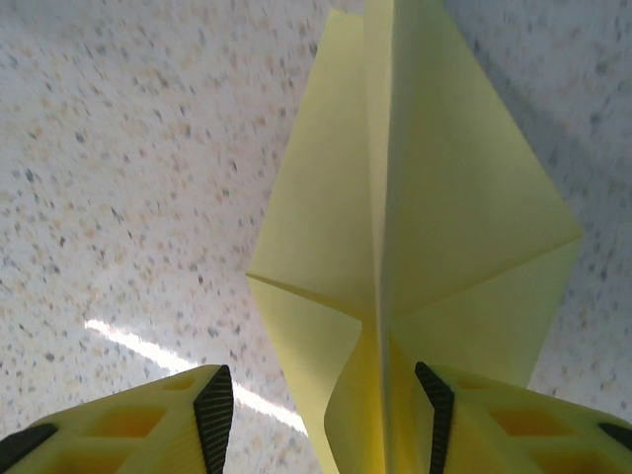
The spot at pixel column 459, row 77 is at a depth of 13.5 centimetres.
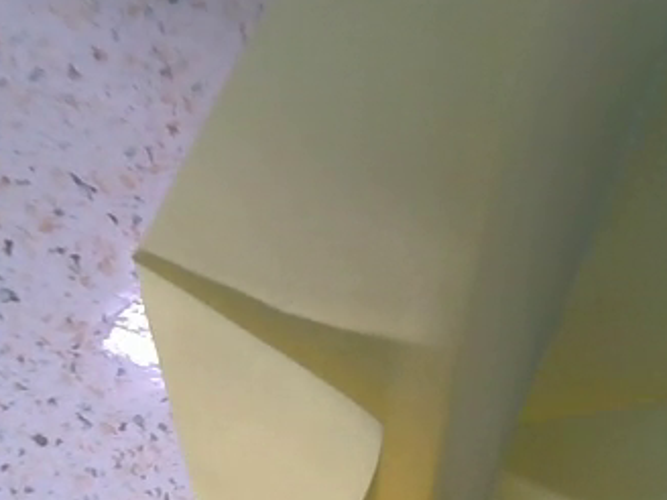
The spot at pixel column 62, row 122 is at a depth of 16.1 centimetres.
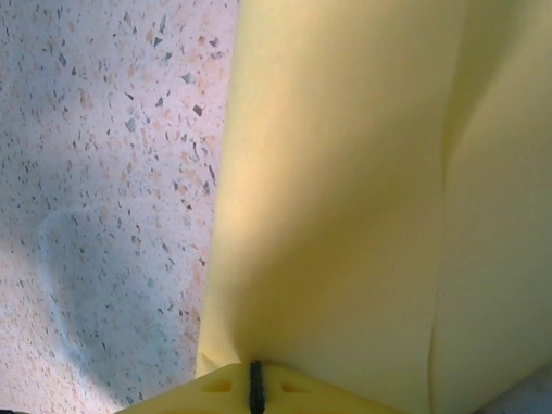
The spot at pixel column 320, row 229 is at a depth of 7.4 centimetres.
